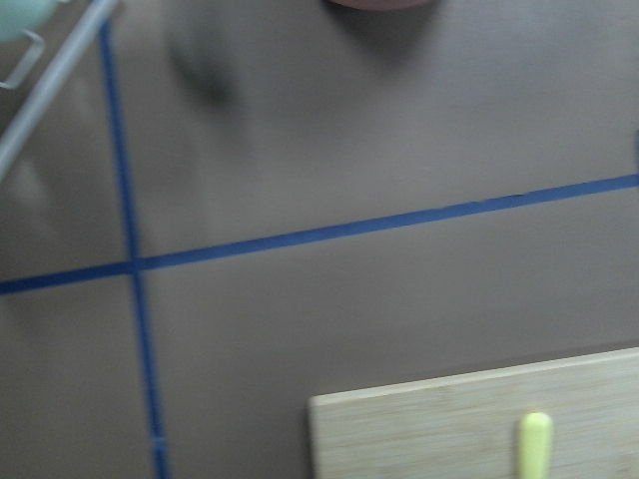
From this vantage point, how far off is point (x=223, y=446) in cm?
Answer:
34.6
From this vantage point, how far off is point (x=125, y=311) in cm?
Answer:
34.7
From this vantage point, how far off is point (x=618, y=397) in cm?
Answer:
35.4
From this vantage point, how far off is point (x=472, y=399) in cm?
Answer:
34.6
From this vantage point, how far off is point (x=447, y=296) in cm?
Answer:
35.5
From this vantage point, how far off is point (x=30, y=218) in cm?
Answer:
34.6
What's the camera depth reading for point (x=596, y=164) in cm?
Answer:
36.0
